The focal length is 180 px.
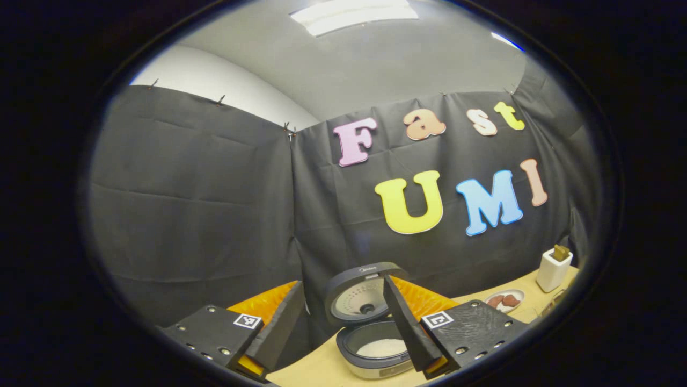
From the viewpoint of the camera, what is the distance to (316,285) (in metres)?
0.881

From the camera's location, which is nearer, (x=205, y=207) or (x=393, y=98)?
(x=205, y=207)

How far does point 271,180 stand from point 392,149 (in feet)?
2.579

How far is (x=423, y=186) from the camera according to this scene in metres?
0.795

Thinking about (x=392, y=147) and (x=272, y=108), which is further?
(x=272, y=108)

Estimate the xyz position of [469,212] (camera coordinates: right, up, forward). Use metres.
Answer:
(0.626, -0.101, 0.679)

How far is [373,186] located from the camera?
3.028ft

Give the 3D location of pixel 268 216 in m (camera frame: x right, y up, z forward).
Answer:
(-0.436, -0.147, 0.920)

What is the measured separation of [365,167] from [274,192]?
1.947 feet

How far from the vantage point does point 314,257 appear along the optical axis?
0.932 metres

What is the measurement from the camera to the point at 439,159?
2.668 ft

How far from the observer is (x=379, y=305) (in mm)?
359

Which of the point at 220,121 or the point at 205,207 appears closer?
the point at 205,207

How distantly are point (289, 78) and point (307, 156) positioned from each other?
2.065 metres

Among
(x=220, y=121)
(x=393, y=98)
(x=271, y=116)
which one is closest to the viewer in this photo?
(x=220, y=121)

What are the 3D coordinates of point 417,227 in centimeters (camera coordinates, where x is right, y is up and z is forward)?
(35.5, -18.0, 75.5)

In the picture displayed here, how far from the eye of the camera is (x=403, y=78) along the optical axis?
2035mm

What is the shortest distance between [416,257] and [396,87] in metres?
2.917

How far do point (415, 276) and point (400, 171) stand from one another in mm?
630

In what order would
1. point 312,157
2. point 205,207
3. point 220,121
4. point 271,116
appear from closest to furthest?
point 205,207 < point 220,121 < point 312,157 < point 271,116

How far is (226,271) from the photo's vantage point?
0.572m

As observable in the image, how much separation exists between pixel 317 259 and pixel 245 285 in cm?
44.9

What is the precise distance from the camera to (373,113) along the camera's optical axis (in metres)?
1.087
